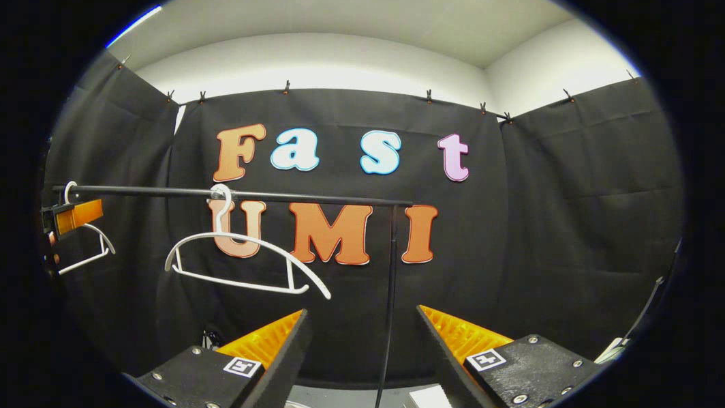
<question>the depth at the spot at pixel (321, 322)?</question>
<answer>94.1 cm</answer>
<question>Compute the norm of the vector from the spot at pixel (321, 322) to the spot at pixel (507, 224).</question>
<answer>120.5 cm</answer>
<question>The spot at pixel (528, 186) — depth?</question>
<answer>98.8 cm</answer>
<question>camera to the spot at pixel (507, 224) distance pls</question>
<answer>106.4 cm</answer>
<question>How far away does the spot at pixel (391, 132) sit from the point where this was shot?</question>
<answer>103.8 cm</answer>
